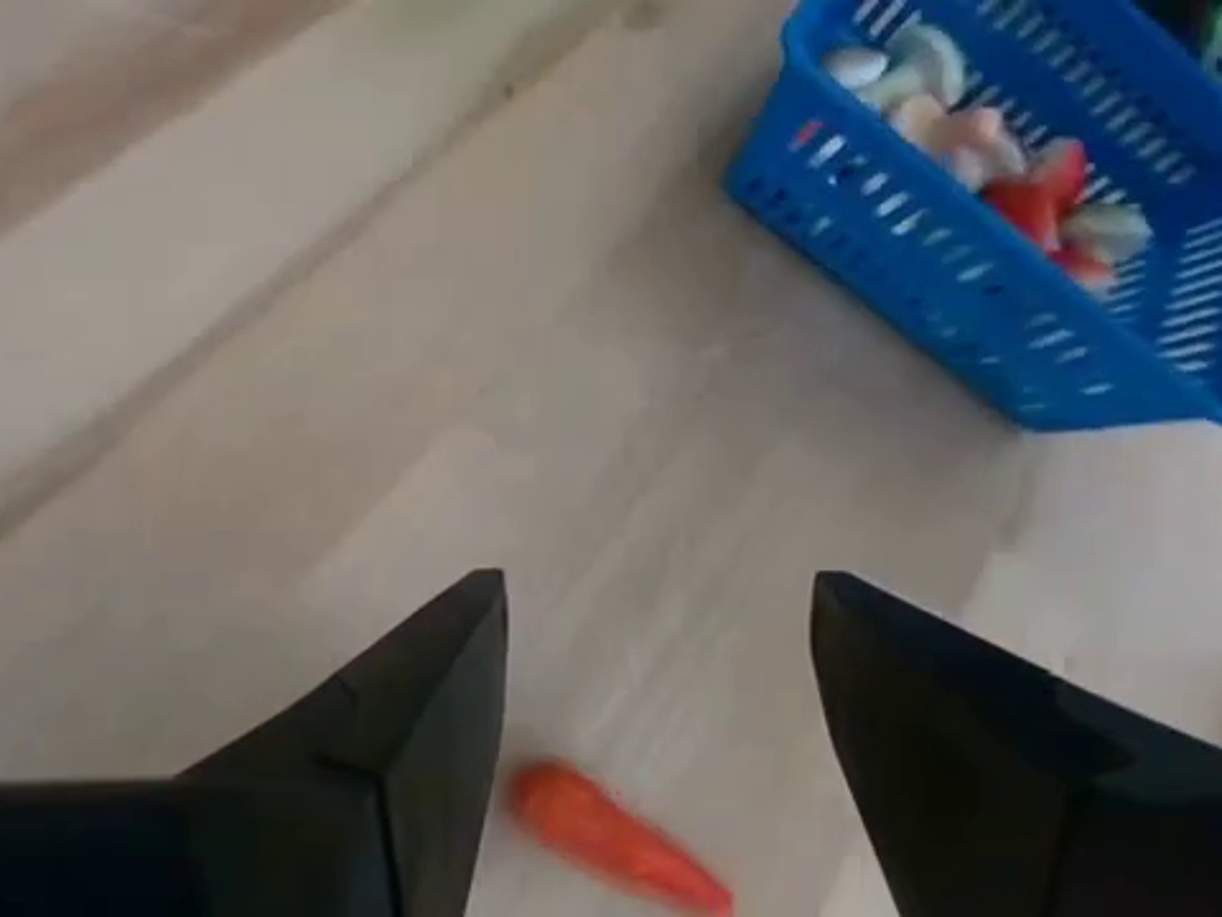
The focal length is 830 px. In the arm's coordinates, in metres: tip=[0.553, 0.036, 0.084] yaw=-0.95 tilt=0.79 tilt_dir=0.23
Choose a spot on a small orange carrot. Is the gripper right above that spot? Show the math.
Small orange carrot: at (566, 811)
Going straight down, the gripper lands at: (494, 668)
Gap right in the picture ≈ 0.013 m
Gap up in the picture ≈ -0.028 m
Picture right, in the arm's axes = (cos(yaw), sin(yaw)) = (cos(-0.95), sin(-0.95)) = (0.582, -0.813)
Picture up, in the arm's axes = (-sin(yaw), cos(yaw)) = (0.813, 0.582)
Move = gap right · picture right + gap up · picture up = 0.013 · (0.582, -0.813) + (-0.028) · (0.813, 0.582) = (-0.015, -0.027) m
New position = tip + move = (0.553, 0.036) + (-0.015, -0.027) = (0.538, 0.009) m
Distance to move = √((-0.015)² + (-0.027)²) = 0.031 m
Lined up (within 0.02 m)? 0.031 ≥ 0.02, so no
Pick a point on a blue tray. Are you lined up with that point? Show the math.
Blue tray: at (1144, 355)
Going straight down, the gripper lands at: (494, 668)
Gap right in the picture ≈ 0.144 m
Gap up in the picture ≈ 0.075 m
Picture right, in the arm's axes = (cos(yaw), sin(yaw)) = (cos(-0.95), sin(-0.95)) = (0.582, -0.813)
Picture up, in the arm's axes = (-sin(yaw), cos(yaw)) = (0.813, 0.582)
Move = gap right · picture right + gap up · picture up = 0.144 · (0.582, -0.813) + 0.075 · (0.813, 0.582) = (0.145, -0.073) m
New position = tip + move = (0.553, 0.036) + (0.145, -0.073) = (0.698, -0.037) m
Distance to move = √(0.145² + (-0.073)²) = 0.162 m
Lined up (within 0.02 m)? 0.162 ≥ 0.02, so no
